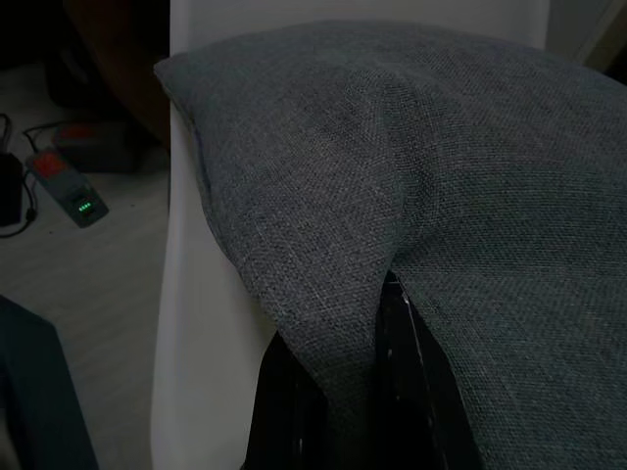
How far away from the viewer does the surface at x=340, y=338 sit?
Around 0.072 meters.

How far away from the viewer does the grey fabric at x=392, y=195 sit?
Around 0.098 meters.

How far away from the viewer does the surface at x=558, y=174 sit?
Around 0.117 meters.

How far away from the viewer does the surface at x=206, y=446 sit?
Around 0.342 meters.

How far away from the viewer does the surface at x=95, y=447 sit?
Around 0.749 meters.

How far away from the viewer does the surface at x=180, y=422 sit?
Around 0.348 meters.

